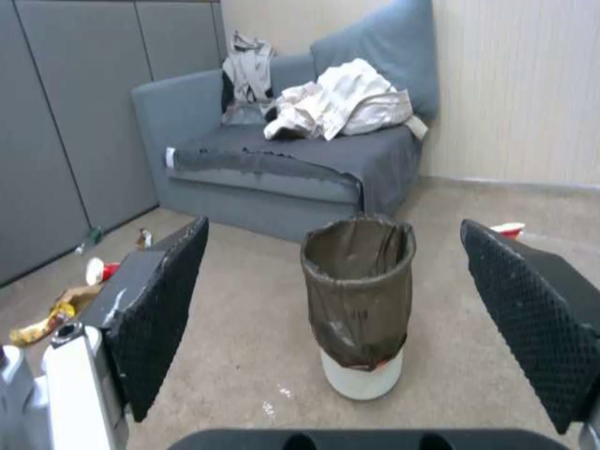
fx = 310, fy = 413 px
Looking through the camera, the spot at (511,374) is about sixty-nine centimetres away.
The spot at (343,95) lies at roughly one hundred thirty centimetres from the camera.
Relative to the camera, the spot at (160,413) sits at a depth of seventy-five centimetres.
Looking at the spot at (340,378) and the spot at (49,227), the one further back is the spot at (49,227).
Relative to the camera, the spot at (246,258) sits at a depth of one hundred twenty-nine centimetres.
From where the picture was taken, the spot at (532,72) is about one hundred twenty-nine centimetres away.
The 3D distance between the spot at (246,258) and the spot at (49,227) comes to one hundred twelve centimetres.
